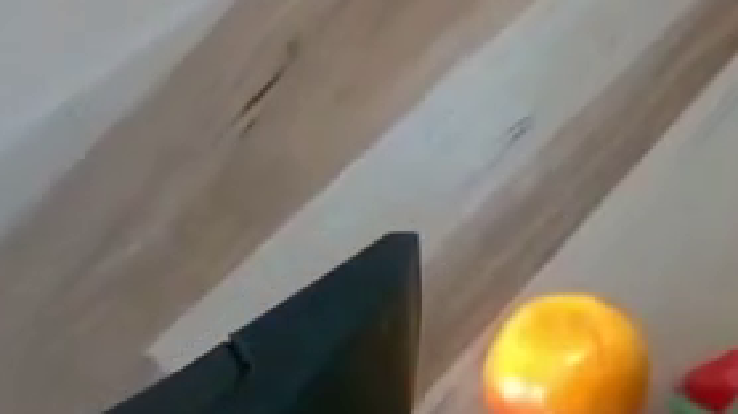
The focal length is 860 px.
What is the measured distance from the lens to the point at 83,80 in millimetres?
171

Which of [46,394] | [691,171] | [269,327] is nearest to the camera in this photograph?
[269,327]

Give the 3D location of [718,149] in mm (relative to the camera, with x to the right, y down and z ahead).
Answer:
(84, -13, 198)

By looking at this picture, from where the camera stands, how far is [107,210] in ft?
0.555

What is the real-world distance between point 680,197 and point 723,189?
0.041 feet

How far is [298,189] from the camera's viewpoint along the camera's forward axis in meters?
0.177

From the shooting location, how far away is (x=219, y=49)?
0.177m

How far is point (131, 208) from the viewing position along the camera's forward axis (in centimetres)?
17.0

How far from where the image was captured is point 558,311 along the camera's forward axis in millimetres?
165

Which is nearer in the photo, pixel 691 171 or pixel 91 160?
pixel 91 160

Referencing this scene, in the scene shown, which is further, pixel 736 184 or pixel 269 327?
pixel 736 184

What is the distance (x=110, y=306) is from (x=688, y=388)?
114mm

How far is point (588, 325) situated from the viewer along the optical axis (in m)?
0.161

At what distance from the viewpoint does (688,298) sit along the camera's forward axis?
0.627ft

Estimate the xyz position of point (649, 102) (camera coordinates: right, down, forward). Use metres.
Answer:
(0.066, -0.025, 0.196)

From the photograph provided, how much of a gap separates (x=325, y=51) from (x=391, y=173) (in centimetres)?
2.9

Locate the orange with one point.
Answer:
(564, 372)

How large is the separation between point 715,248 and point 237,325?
10.8 cm
